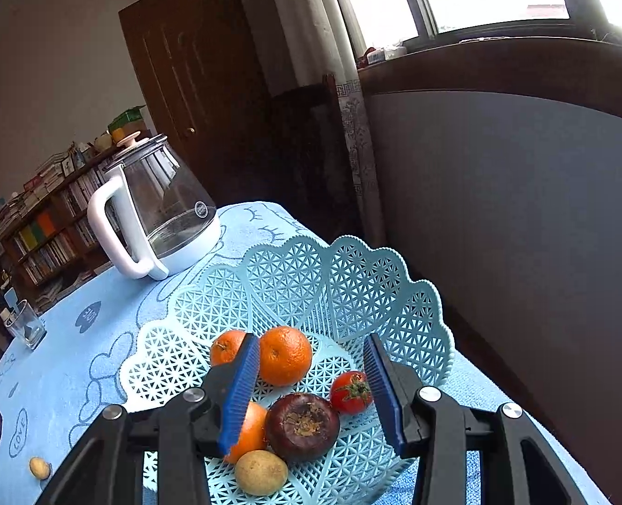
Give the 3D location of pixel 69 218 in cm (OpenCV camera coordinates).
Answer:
(-168.6, -26.9, 144.2)

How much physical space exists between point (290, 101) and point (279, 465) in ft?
4.28

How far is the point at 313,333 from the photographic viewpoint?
215mm

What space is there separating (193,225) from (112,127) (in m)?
1.63

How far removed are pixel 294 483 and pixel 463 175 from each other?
0.72 m

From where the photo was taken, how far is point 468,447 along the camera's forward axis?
5.9 cm

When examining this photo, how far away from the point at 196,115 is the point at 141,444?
195.7cm

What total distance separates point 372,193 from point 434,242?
342 mm

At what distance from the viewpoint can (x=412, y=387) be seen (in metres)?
0.08

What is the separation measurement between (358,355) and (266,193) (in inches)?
74.46

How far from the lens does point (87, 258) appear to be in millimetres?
1601

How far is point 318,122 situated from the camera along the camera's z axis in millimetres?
1071

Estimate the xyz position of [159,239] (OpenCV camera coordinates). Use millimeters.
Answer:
(-206, -21, 347)

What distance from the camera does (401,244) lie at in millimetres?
1144

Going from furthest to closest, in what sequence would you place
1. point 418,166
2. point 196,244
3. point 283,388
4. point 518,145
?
point 418,166 → point 518,145 → point 196,244 → point 283,388

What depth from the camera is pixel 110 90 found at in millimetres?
1313

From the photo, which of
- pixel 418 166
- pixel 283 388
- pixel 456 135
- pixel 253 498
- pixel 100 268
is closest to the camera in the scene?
pixel 253 498

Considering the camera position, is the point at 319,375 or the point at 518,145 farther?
the point at 518,145

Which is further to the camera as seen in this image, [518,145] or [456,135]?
[456,135]

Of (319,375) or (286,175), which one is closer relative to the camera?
(319,375)

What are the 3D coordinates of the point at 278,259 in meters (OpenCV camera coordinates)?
(-0.027, 0.006, 0.237)

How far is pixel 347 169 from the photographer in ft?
3.55

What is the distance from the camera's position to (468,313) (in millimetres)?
793
